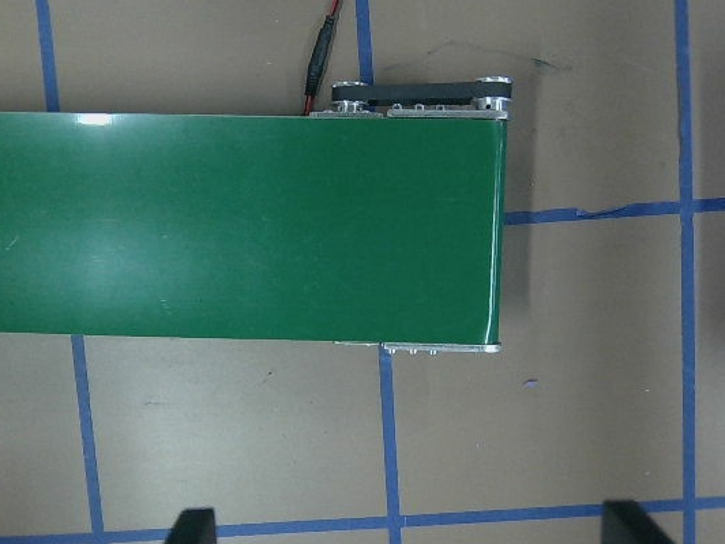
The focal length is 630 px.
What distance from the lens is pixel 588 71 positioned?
0.478 metres

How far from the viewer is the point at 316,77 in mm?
474

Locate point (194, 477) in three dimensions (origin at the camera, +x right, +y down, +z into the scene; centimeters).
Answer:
(-13.8, 16.9, 51.4)

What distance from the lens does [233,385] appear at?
50.6 centimetres

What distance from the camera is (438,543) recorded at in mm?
516

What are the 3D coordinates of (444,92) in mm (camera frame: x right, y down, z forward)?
(55, -119, 418)

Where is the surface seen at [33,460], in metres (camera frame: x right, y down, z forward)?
(-0.270, 0.155, 0.515)

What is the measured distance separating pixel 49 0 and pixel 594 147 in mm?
430

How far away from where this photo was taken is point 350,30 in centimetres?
47.8

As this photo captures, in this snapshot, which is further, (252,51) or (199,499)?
(199,499)

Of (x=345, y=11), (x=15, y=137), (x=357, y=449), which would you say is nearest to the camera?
(x=15, y=137)

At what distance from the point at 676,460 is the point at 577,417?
3.50 inches

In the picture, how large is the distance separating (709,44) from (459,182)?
0.764 ft

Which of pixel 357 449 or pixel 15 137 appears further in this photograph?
pixel 357 449

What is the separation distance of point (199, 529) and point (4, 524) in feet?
1.628

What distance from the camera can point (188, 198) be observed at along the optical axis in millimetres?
424

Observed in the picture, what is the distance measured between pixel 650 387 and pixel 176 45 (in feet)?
1.497

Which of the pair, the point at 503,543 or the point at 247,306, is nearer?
the point at 247,306

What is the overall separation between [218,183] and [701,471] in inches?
17.30

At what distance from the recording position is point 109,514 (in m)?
0.518

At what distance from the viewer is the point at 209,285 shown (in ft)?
1.403

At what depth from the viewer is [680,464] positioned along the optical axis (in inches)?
19.95

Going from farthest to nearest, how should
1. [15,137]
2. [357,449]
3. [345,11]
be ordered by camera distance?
[357,449]
[345,11]
[15,137]
